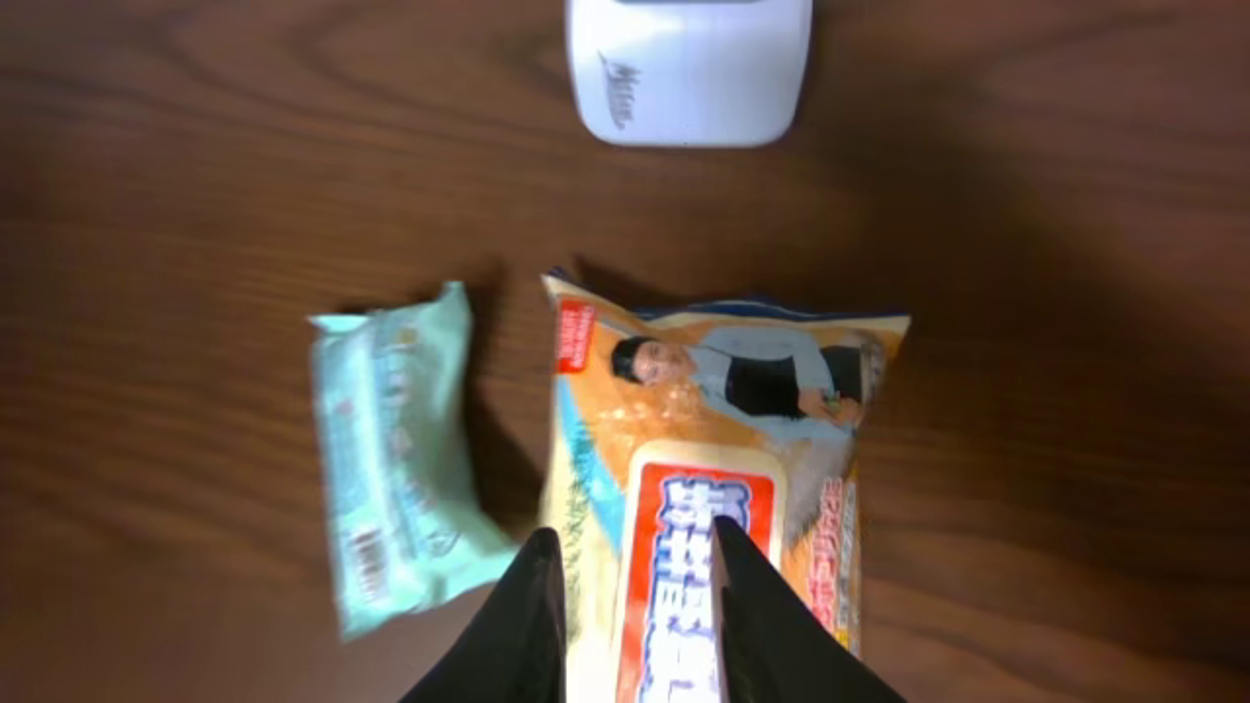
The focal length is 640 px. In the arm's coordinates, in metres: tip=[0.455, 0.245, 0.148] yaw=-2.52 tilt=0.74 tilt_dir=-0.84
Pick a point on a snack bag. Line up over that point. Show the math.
Snack bag: at (713, 393)
Where the gripper would land: (657, 561)
Error right in the picture ≈ 0.019 m
Error up in the picture ≈ 0.048 m
Picture right, in the arm's axes = (cos(yaw), sin(yaw)) = (cos(-2.52), sin(-2.52)) = (-0.813, -0.582)
Picture up, in the arm's axes = (-sin(yaw), cos(yaw)) = (0.582, -0.813)
Move = error right * picture right + error up * picture up = 0.019 * (-0.813, -0.582) + 0.048 * (0.582, -0.813) = (0.012, -0.050) m
New position = tip + move = (0.455, 0.245) + (0.012, -0.050) = (0.467, 0.195) m
Length of the move = sqrt(0.012^2 + (-0.050)^2) = 0.051 m
Already lined up (within 0.02 m)? 0.051 >= 0.02, so no
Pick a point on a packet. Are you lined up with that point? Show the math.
Packet: at (418, 547)
Where the gripper would land: (657, 561)
Error right in the picture ≈ -0.078 m
Error up in the picture ≈ 0.004 m
Picture right, in the arm's axes = (cos(yaw), sin(yaw)) = (cos(-2.52), sin(-2.52)) = (-0.813, -0.582)
Picture up, in the arm's axes = (-sin(yaw), cos(yaw)) = (0.582, -0.813)
Move = error right * picture right + error up * picture up = -0.078 * (-0.813, -0.582) + 0.004 * (0.582, -0.813) = (0.066, 0.042) m
New position = tip + move = (0.455, 0.245) + (0.066, 0.042) = (0.521, 0.287) m
Length of the move = sqrt(0.066^2 + 0.042^2) = 0.078 m
Lined up (within 0.02 m)? 0.078 >= 0.02, so no
